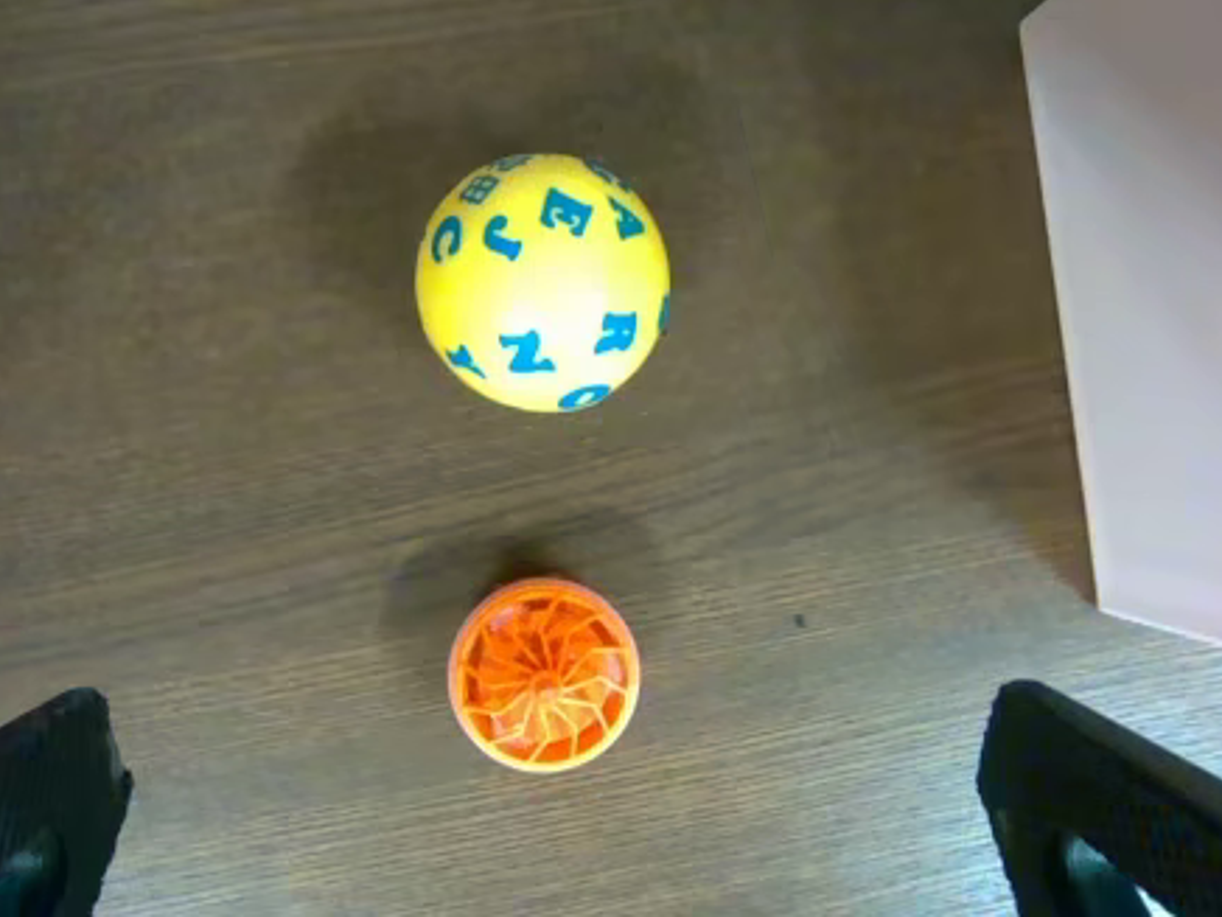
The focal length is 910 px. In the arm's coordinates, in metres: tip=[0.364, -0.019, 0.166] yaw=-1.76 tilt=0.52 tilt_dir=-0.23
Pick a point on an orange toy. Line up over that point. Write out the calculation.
Orange toy: at (542, 674)
Where the gripper would land: (544, 575)
Offset right in the picture ≈ 0.000 m
Offset up in the picture ≈ -0.025 m
Picture right, in the arm's axes = (cos(yaw), sin(yaw)) = (cos(-1.76), sin(-1.76)) = (-0.188, -0.982)
Picture up, in the arm's axes = (-sin(yaw), cos(yaw)) = (0.982, -0.188)
Move = offset right × picture right + offset up × picture up = 0.000 × (-0.188, -0.982) + (-0.025) × (0.982, -0.188) = (-0.025, 0.005) m
Target = tip + move = (0.364, -0.019) + (-0.025, 0.005) = (0.339, -0.014) m
Distance to move = √((-0.025)² + 0.005²) = 0.025 m
Lined up to begin with (within 0.02 m)? 0.025 ≥ 0.02, so no
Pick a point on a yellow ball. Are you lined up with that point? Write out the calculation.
Yellow ball: at (542, 270)
Where the gripper would land: (544, 575)
Offset right in the picture ≈ -0.002 m
Offset up in the picture ≈ 0.075 m
Picture right, in the arm's axes = (cos(yaw), sin(yaw)) = (cos(-1.76), sin(-1.76)) = (-0.188, -0.982)
Picture up, in the arm's axes = (-sin(yaw), cos(yaw)) = (0.982, -0.188)
Move = offset right × picture right + offset up × picture up = -0.002 × (-0.188, -0.982) + 0.075 × (0.982, -0.188) = (0.074, -0.012) m
Target = tip + move = (0.364, -0.019) + (0.074, -0.012) = (0.438, -0.031) m
Distance to move = √(0.074² + (-0.012)²) = 0.075 m
Lined up (within 0.02 m)? 0.075 ≥ 0.02, so no
